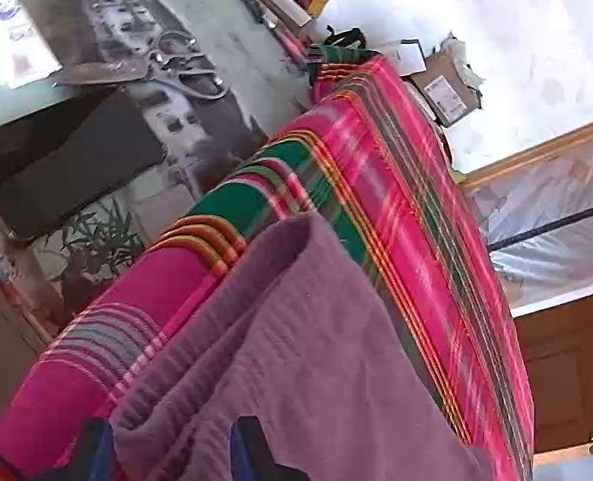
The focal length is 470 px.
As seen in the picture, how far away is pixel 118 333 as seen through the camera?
0.150 metres

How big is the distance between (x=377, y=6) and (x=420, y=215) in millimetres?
1146

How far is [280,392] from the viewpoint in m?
0.167

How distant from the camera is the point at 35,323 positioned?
23.7 centimetres

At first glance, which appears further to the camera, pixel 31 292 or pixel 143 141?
pixel 143 141

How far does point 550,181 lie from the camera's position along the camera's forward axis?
171.9cm

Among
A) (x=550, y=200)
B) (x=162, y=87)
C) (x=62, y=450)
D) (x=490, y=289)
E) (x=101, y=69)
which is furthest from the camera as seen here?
(x=550, y=200)

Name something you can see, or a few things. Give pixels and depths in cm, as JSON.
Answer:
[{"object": "purple garment", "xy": [331, 382], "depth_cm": 19.9}, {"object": "plaid cloth", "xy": [398, 185], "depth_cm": 44.4}]

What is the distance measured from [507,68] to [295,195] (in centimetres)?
137.4

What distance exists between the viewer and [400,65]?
4.299 feet

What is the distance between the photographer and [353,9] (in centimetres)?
137.5

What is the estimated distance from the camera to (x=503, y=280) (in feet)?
6.653

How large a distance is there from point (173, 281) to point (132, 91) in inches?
10.07

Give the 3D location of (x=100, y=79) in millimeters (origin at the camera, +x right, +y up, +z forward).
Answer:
(-150, 136, 340)

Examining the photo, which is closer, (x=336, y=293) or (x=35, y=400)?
(x=35, y=400)

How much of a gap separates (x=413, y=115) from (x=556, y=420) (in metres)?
1.128

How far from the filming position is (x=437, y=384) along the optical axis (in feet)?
1.225

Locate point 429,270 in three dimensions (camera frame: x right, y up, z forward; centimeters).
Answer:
(12.9, -2.6, 43.8)
